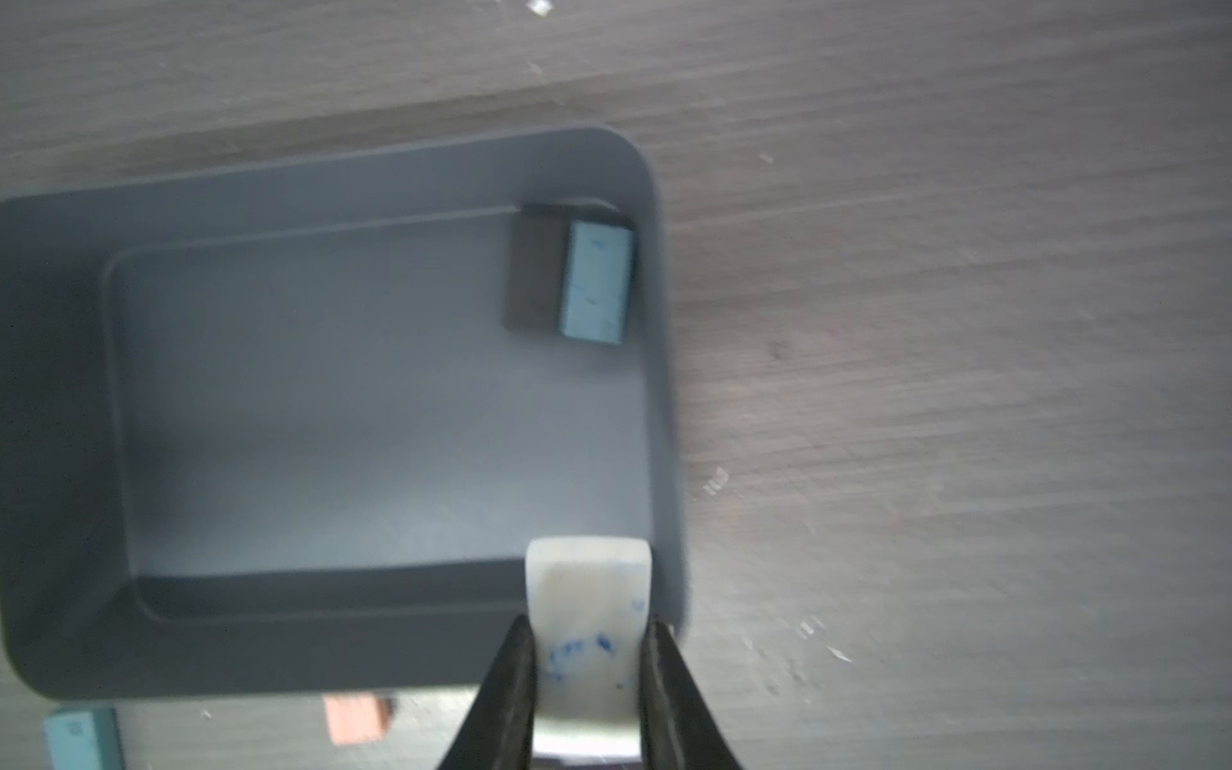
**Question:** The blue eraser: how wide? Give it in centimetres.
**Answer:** 2.7

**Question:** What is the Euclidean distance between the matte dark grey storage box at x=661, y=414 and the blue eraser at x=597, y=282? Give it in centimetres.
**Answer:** 5.8

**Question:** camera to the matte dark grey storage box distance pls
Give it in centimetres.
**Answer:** 18.3

